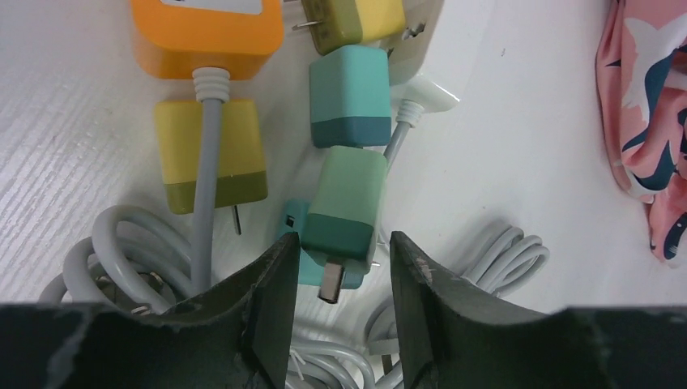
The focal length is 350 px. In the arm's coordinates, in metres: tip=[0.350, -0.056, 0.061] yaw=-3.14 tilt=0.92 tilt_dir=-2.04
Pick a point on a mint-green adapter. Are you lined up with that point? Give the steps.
Mint-green adapter: pixel (348, 190)
Spot straight below the gripper: (344, 239)
Error right in the picture ≈ -0.003 m
Error up in the picture ≈ 0.022 m
Picture right, in the arm's axes = (cos(yaw), sin(yaw)) = (cos(-3.14), sin(-3.14)) = (-1.000, -0.002)
Picture up, in the arm's axes = (-sin(yaw), cos(yaw)) = (0.002, -1.000)
Move = error right × picture right + error up × picture up = -0.003 × (-1.000, -0.002) + 0.022 × (0.002, -1.000) = (0.003, -0.022) m
Goal = tip + move = (0.350, -0.056) + (0.003, -0.022) = (0.353, -0.078) m
Length of the move = √(0.003² + (-0.022)²) = 0.022 m
Lined up (within 0.02 m)? 0.022 ≥ 0.02, so no
